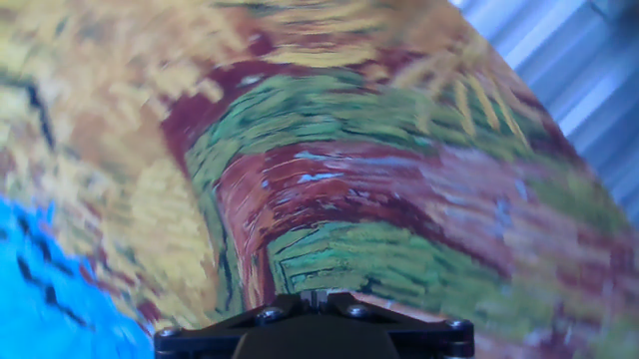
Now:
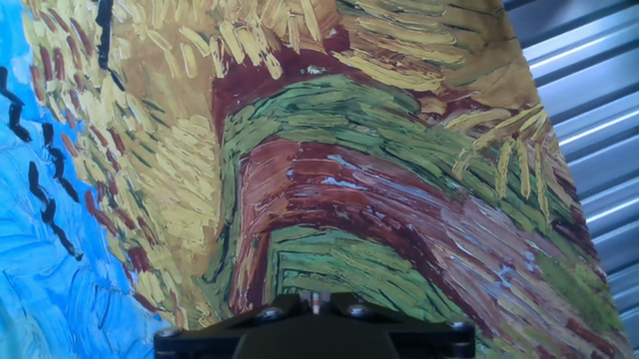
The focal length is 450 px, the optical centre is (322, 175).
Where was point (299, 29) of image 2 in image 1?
[222, 46]
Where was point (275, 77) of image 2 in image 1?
[216, 99]
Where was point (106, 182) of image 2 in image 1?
[94, 251]
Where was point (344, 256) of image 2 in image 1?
[344, 245]
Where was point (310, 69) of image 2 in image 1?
[246, 80]
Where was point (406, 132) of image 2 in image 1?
[361, 106]
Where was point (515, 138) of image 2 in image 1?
[463, 72]
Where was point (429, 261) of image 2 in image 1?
[427, 222]
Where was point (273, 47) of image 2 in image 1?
[203, 72]
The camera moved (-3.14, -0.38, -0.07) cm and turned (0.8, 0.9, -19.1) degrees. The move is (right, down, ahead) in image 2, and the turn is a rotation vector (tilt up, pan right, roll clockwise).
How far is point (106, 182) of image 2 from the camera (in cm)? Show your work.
Same point in image 1: (94, 251)
Lens distortion: small
Corrected for the turn = (94, 251) rotated by (-0.8, -0.9, 19.1) degrees = (71, 177)
Disparity in x = 71 − 106 = -35 px
Pixels from centre = 71 − 322 = -251 px
Depth = (focal length × move right − pixels from centre × move ahead) ÷ disparity = (450 × (-3.14) − (-251) × (-0.07)) ÷ (-35) = (-1413 − 17.57) ÷ (-35) = -1430.57 ÷ (-35) = 40.9 cm
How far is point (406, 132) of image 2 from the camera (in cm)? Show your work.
Same point in image 1: (361, 106)
Lens distortion: small
Corrected for the turn = (361, 106) rotated by (-0.8, -0.9, 19.1) degrees = (373, 128)
Disparity in x = 373 − 406 = -33 px
Pixels from centre = 373 − 322 = 51 px
Depth = (focal length × move right − pixels from centre × move ahead) ÷ disparity = (450 × (-3.14) − 51 × (-0.07)) ÷ (-33) = (-1413 − (-3.57)) ÷ (-33) = -1409.43 ÷ (-33) = 42.7 cm
